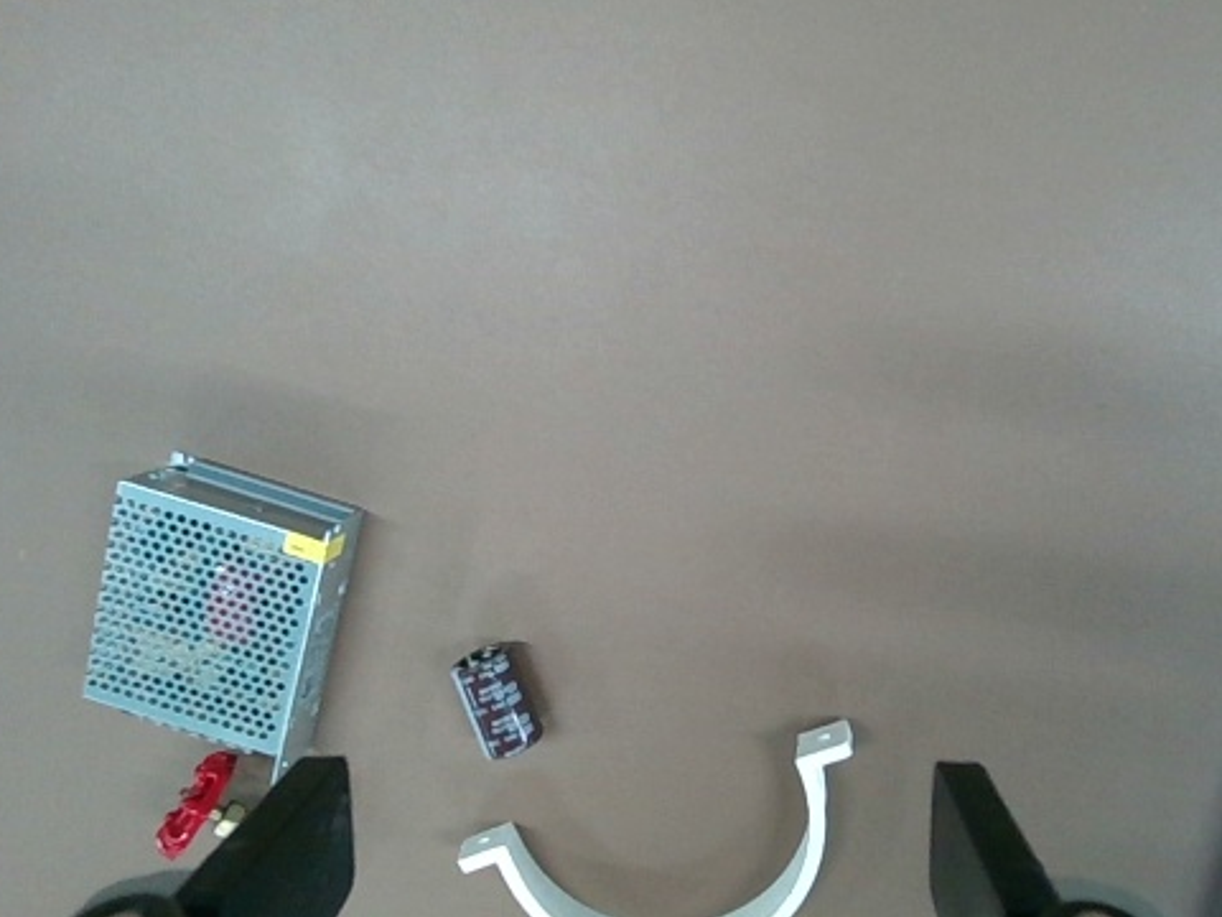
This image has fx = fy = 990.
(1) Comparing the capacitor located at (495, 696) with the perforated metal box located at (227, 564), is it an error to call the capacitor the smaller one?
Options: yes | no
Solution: no
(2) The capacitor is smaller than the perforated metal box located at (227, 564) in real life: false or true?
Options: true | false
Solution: true
